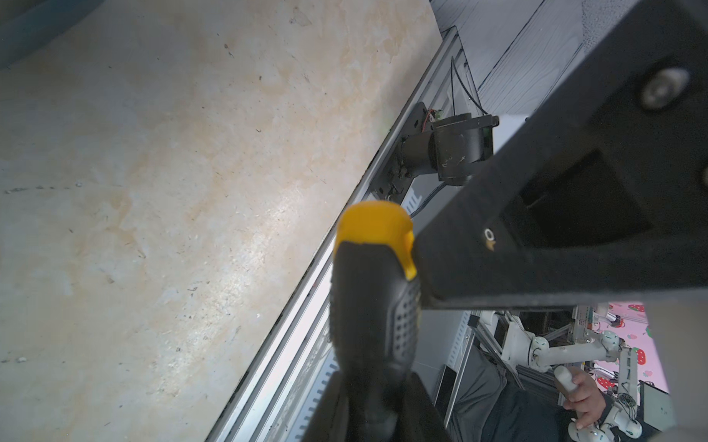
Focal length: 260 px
what depth is point (192, 339) at
Use inches. Number only.
10.0

what depth is point (85, 206) at
Use inches. Number only.
8.1

what depth is point (482, 18) at
Use inches. Number only.
21.1

what depth is point (461, 233) at
Use inches. Number only.
2.4

what depth is point (354, 348) at
Use inches. Number only.
2.7

what depth is point (432, 112) at
Use inches. Number only.
19.2

Tell me the distance from the viewpoint to point (218, 403). Use inches. Number only.
10.7

how far apart point (482, 18) and point (85, 206)
Use inches. Number only.
27.1

